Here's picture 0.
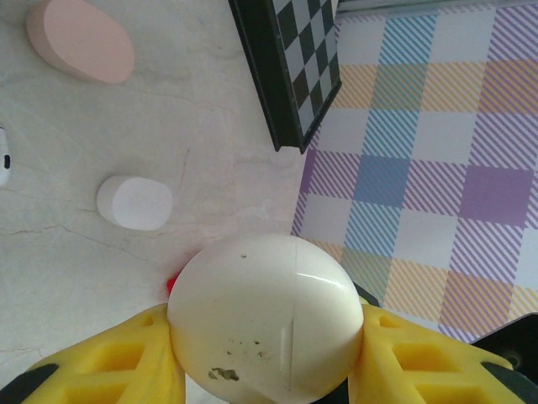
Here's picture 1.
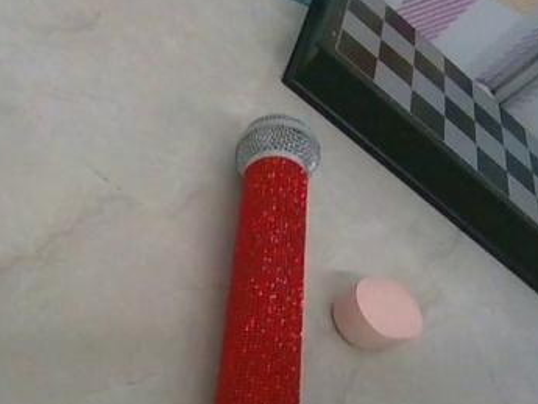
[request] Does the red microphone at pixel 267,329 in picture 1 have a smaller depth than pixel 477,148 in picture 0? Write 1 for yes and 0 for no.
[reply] 1
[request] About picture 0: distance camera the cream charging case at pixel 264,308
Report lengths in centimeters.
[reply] 7.3
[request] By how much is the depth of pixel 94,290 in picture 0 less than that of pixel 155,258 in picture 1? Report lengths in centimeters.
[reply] 5.9
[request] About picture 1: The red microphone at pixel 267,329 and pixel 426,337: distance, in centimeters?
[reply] 18.8
